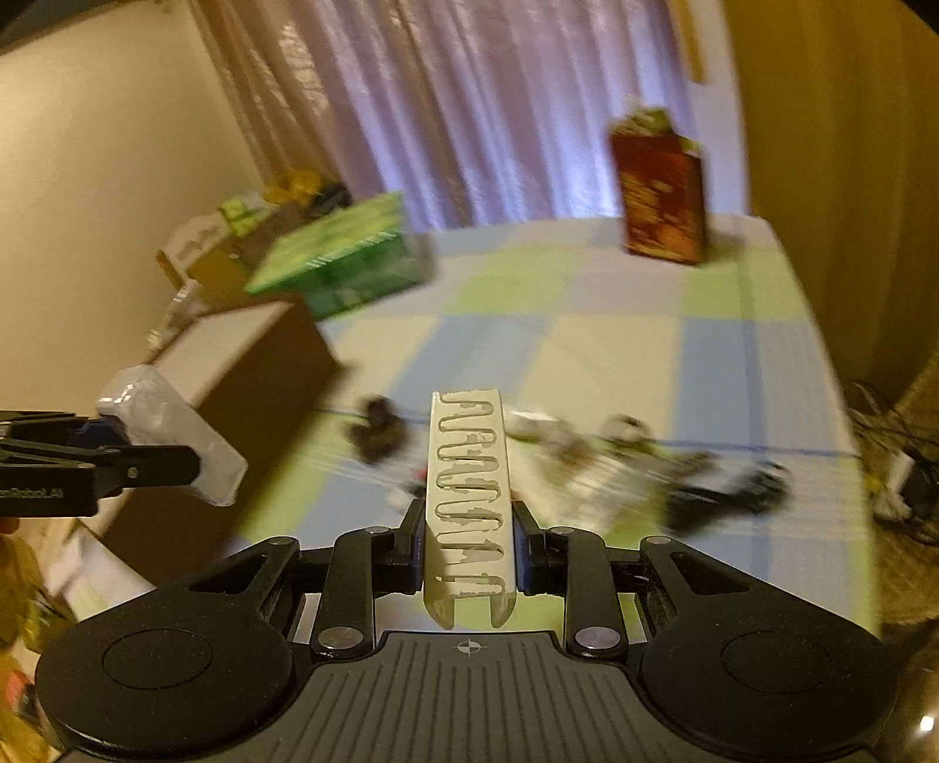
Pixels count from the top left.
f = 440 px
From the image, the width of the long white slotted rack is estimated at 2.5 cm.
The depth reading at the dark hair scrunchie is 39.6 cm.
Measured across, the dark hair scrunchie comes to 5.1 cm.
